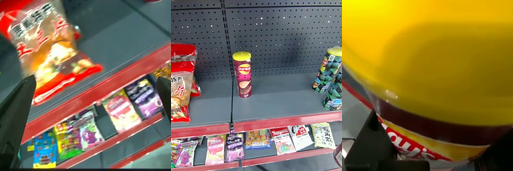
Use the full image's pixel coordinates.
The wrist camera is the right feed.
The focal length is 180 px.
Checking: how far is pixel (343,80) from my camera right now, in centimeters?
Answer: About 119.4 centimeters
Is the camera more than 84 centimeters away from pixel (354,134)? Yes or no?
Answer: Yes
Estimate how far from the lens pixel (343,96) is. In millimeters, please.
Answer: About 1221 millimeters
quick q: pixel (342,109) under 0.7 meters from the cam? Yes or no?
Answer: No
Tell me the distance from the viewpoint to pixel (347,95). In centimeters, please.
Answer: About 122.4 centimeters
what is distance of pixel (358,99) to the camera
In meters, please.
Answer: About 1.217 meters
